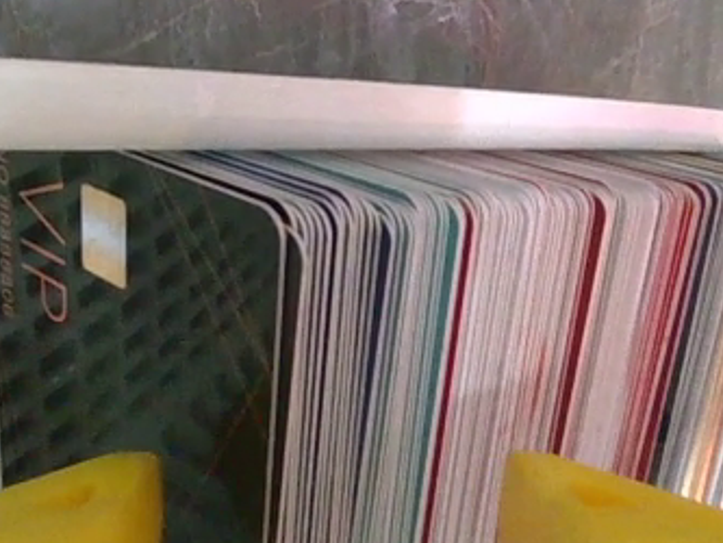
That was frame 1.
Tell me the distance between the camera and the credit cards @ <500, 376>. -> 11.1 centimetres
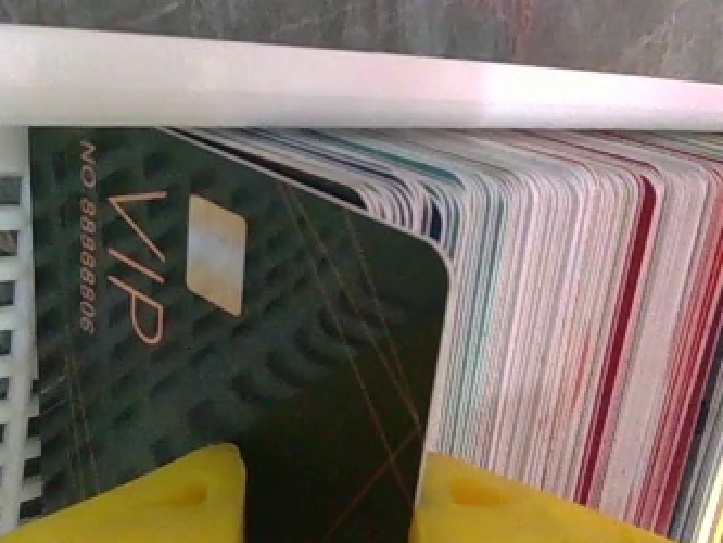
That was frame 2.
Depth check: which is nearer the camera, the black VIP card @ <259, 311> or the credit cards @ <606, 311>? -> the black VIP card
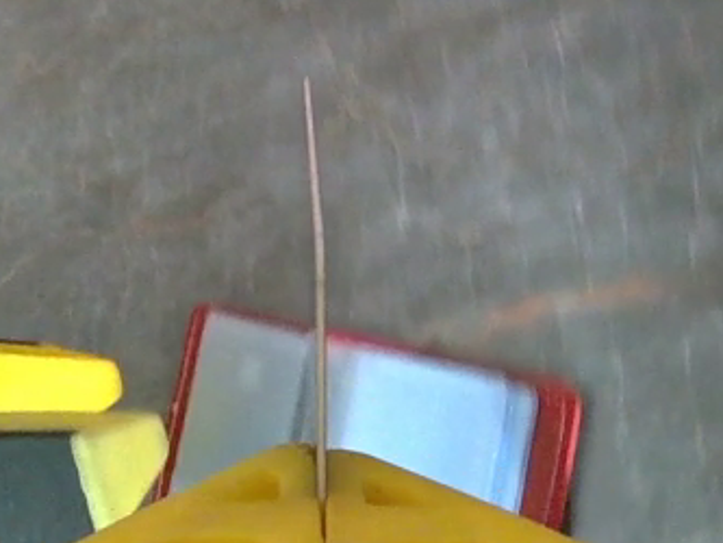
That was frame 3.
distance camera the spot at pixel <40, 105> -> 46.8 centimetres
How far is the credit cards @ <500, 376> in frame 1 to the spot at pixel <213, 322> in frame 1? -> 4.1 centimetres
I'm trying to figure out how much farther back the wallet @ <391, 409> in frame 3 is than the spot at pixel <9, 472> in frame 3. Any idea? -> 3.7 centimetres
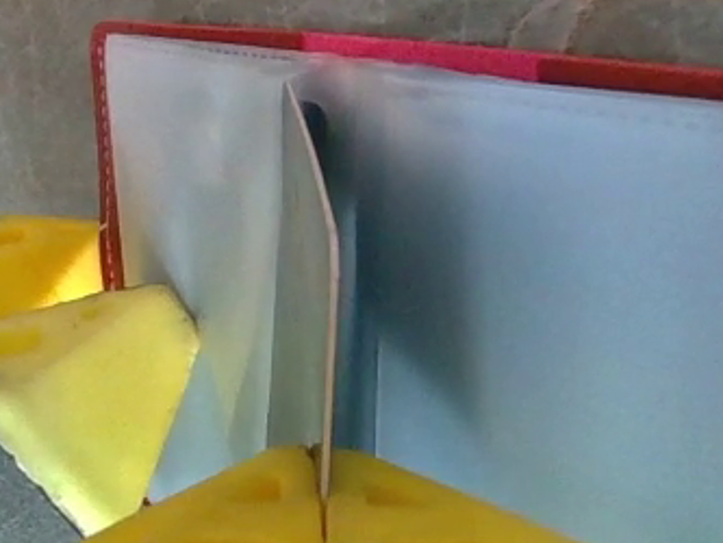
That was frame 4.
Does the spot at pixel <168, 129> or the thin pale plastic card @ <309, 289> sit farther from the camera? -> the spot at pixel <168, 129>
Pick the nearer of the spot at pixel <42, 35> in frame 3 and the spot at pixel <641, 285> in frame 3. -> the spot at pixel <641, 285> in frame 3
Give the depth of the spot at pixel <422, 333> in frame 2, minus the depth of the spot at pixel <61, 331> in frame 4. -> -5.8 centimetres
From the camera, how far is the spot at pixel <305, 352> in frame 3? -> 28.8 centimetres
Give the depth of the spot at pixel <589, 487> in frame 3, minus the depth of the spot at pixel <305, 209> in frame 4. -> 12.4 centimetres
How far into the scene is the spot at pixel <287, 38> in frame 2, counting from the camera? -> 13.1 centimetres
